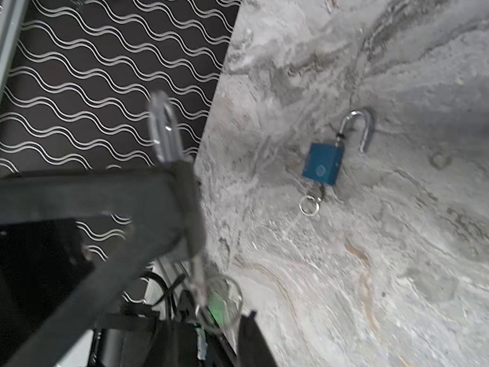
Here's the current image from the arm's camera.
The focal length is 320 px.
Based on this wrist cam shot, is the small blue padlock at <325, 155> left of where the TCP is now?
no

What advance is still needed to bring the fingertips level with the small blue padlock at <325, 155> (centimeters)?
Looks like 21.0 cm.

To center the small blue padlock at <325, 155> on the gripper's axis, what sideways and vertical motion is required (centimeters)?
Move the gripper 11.7 cm right and 5.1 cm down.

